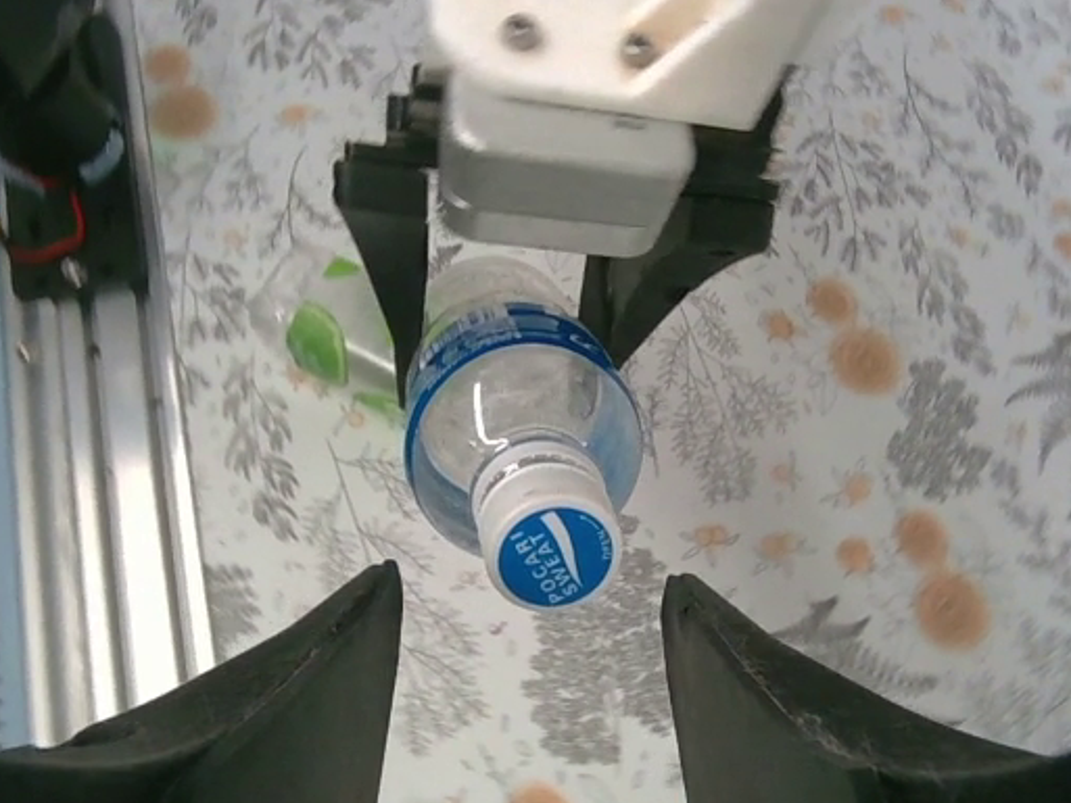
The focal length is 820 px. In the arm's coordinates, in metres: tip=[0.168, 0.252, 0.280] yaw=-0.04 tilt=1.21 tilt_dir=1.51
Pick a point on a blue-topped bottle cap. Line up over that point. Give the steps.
Blue-topped bottle cap: pixel (554, 553)
Where the gripper would land: (524, 617)
Gap right in the picture ≈ 0.006 m
Gap up in the picture ≈ 0.011 m
Picture right, in the arm's axes = (cos(yaw), sin(yaw)) = (cos(-0.04), sin(-0.04)) = (0.999, -0.040)
Picture up, in the arm's axes = (-sin(yaw), cos(yaw)) = (0.040, 0.999)
Move = gap right × picture right + gap up × picture up = 0.006 × (0.999, -0.040) + 0.011 × (0.040, 0.999) = (0.006, 0.011) m
Goal = tip + move = (0.168, 0.252) + (0.006, 0.011) = (0.174, 0.263) m
Distance to move = √(0.006² + 0.011²) = 0.013 m
Lined up before moving (within 0.02 m)? 0.013 < 0.02, so yes
